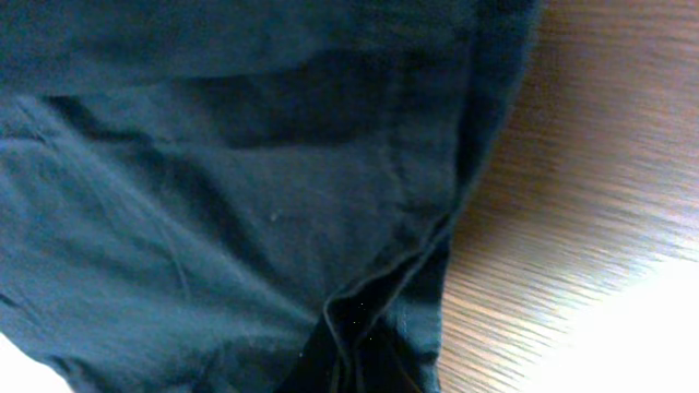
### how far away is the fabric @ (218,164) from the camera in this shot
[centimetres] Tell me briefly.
Relative to the camera, the fabric @ (218,164) sits at a depth of 11.2 centimetres.

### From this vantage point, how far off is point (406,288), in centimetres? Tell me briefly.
From the viewpoint of this photo, point (406,288) is 10.1 centimetres away.

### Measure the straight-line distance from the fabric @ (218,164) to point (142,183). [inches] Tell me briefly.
The Euclidean distance from the fabric @ (218,164) to point (142,183) measures 1.5 inches.

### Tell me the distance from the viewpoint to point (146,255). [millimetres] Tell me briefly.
Measured from the camera, point (146,255) is 145 millimetres away.

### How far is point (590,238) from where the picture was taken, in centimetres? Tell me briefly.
From the viewpoint of this photo, point (590,238) is 8.0 centimetres away.

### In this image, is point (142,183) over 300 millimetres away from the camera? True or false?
false

